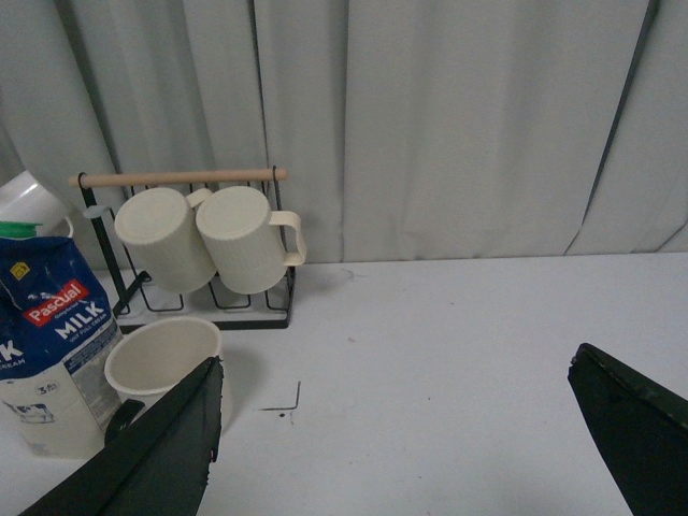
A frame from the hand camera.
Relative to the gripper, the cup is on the left.
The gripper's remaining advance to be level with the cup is 22.8 cm.
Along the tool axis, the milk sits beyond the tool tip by 16.7 cm.
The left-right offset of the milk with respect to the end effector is 22.4 cm to the left.
